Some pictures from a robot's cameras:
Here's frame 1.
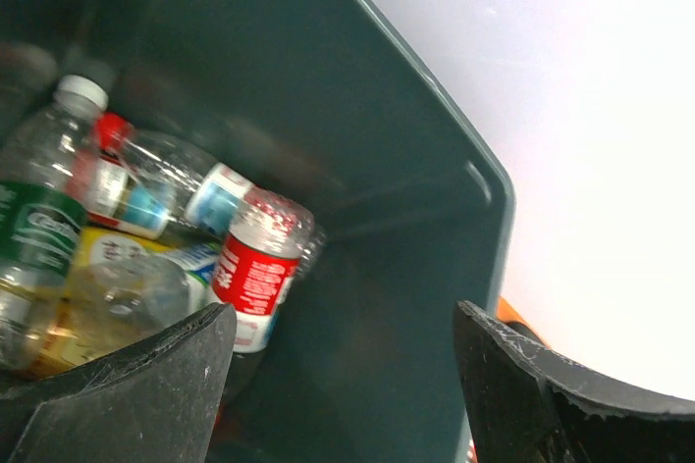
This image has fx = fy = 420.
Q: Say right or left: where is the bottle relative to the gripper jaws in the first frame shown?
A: Left
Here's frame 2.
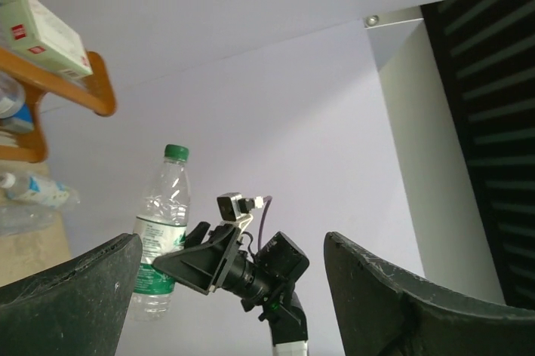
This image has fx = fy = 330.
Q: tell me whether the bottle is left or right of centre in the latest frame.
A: Left
